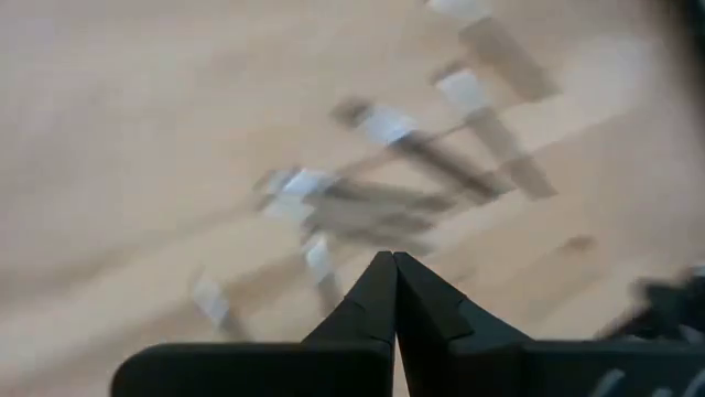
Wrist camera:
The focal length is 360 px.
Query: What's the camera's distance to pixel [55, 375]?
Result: 216 mm or so.
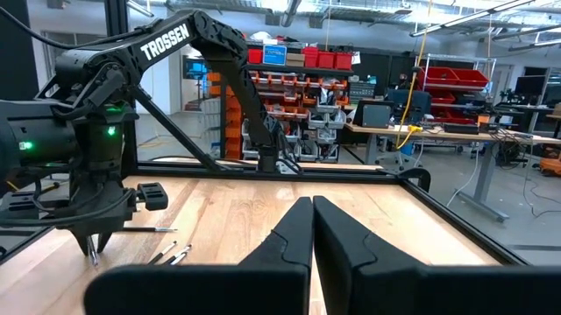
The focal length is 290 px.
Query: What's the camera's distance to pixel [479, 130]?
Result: 2474 mm or so.
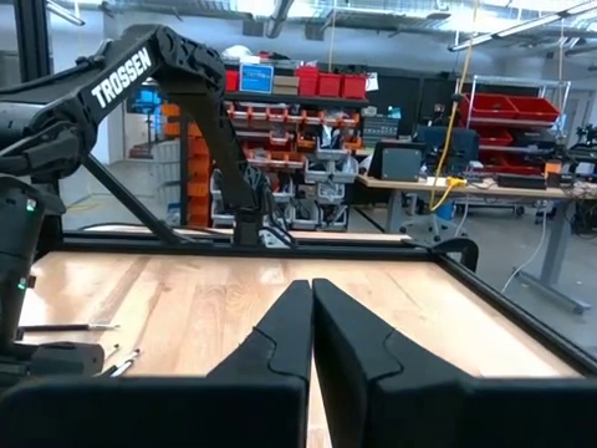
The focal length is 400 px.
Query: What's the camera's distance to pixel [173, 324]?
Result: 489 mm or so.
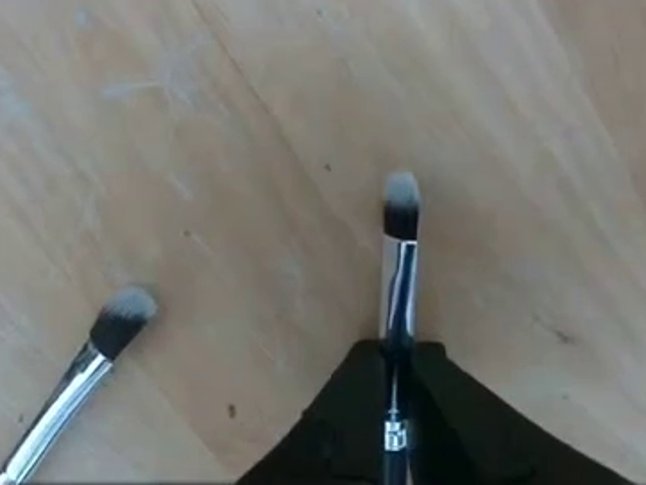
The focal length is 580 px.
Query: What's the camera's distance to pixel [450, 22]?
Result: 90 mm or so.
